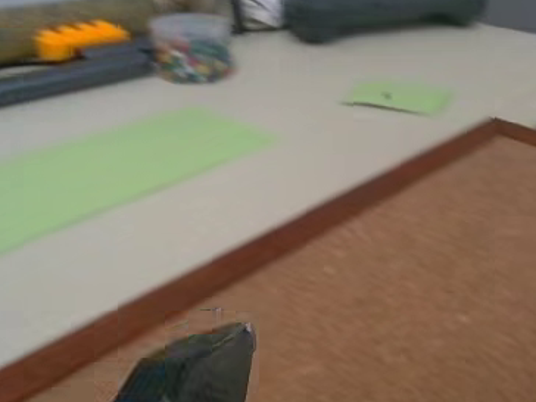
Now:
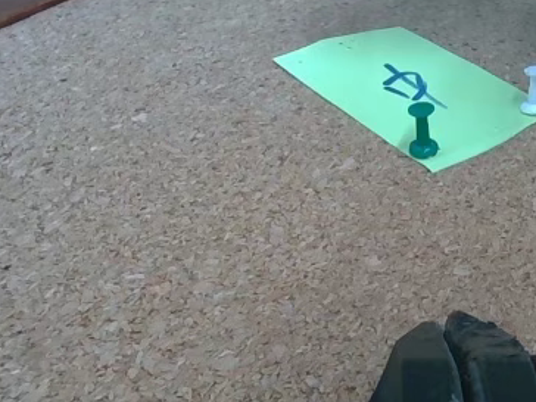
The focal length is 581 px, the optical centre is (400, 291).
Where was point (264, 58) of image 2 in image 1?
out of view
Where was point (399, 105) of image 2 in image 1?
out of view
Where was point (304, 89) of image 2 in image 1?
out of view
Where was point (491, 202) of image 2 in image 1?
out of view
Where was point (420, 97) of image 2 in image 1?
out of view
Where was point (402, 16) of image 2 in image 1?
out of view
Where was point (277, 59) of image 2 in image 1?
out of view
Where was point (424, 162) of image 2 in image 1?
out of view
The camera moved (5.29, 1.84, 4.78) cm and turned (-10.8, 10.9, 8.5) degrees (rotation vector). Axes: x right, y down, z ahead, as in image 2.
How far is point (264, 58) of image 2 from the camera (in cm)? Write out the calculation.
Same point in image 1: out of view, so can't triangulate
Depth ≈ 18.5 cm
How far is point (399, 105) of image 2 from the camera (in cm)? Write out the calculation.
Same point in image 1: out of view, so can't triangulate
Depth ≈ 17.0 cm
